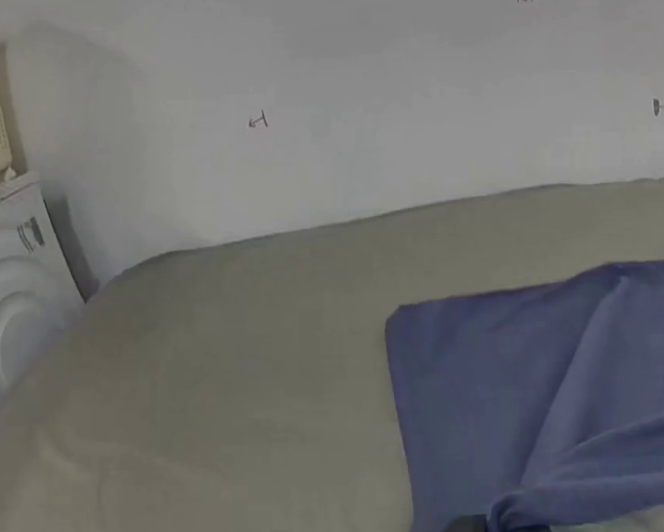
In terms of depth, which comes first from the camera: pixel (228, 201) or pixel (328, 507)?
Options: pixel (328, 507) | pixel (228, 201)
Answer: pixel (328, 507)
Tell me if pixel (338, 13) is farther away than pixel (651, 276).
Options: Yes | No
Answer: Yes
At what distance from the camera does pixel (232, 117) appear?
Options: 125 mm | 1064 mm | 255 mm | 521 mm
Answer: 1064 mm
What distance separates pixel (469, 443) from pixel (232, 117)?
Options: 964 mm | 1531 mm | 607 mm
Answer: 964 mm
